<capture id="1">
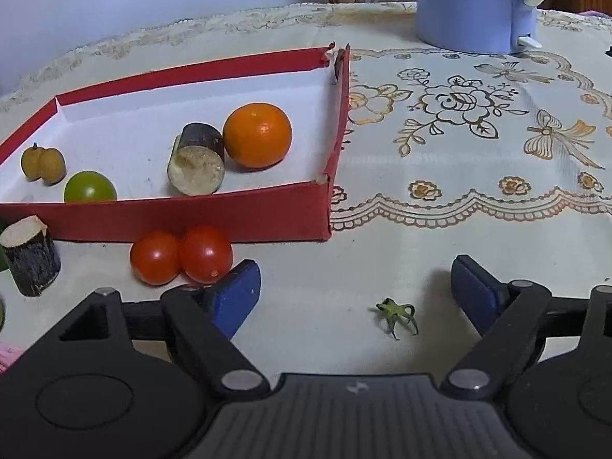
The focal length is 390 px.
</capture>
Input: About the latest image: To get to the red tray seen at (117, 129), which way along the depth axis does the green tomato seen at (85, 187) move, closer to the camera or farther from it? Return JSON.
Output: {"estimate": "farther"}
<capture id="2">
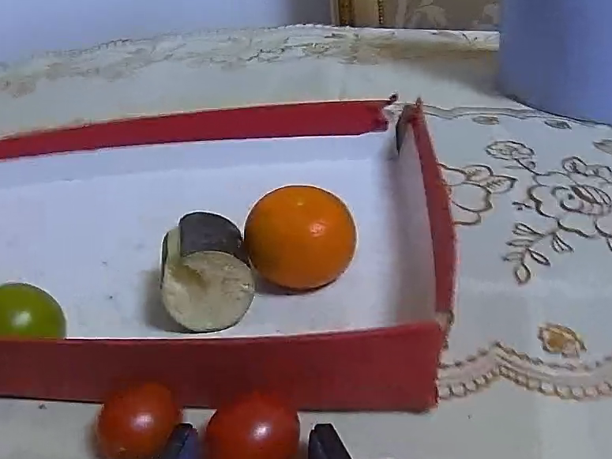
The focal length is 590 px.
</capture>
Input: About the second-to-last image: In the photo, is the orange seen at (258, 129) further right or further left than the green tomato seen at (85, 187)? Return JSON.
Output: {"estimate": "right"}
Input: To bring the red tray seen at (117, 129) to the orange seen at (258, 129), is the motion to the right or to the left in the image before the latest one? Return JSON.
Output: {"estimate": "right"}
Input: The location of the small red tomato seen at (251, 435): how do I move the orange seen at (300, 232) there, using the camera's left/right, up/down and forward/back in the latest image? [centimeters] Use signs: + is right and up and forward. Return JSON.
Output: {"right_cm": -1.8, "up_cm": -6.1, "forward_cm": -5.9}
